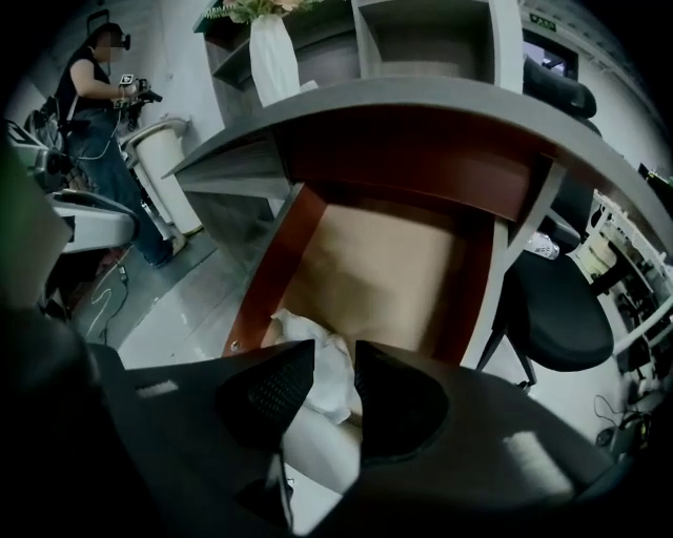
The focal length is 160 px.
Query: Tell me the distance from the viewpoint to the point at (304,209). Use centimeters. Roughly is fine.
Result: 17 cm or so.
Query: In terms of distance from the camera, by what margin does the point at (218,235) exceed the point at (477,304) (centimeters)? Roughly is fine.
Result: About 53 cm further away.
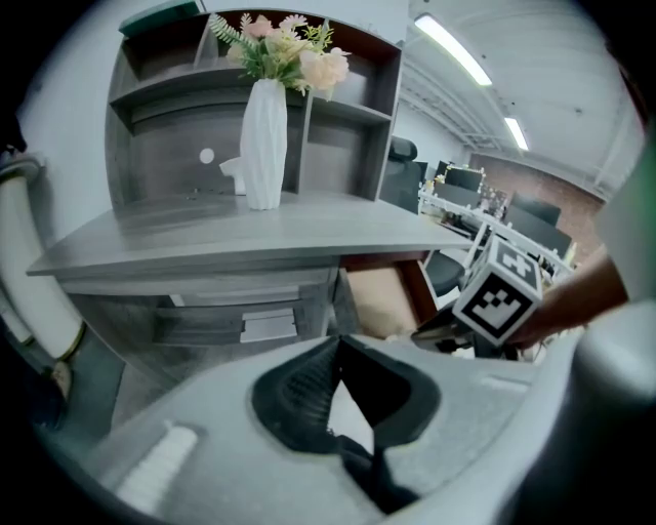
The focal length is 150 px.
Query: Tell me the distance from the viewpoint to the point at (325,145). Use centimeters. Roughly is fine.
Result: 45 cm or so.
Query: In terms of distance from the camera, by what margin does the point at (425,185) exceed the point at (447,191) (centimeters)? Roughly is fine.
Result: About 43 cm further away.
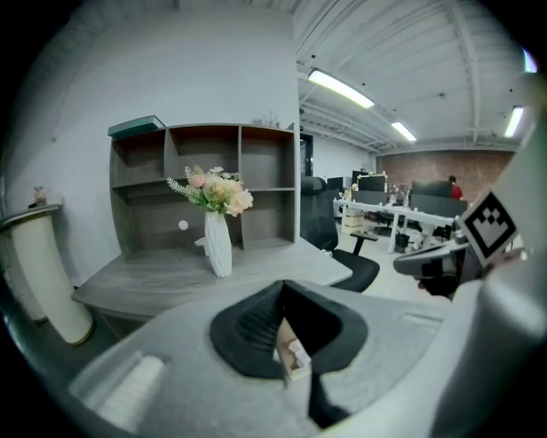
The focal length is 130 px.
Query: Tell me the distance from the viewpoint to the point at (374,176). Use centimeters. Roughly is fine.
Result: 187 cm or so.
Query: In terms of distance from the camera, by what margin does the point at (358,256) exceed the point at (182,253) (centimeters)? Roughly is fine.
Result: About 45 cm further away.
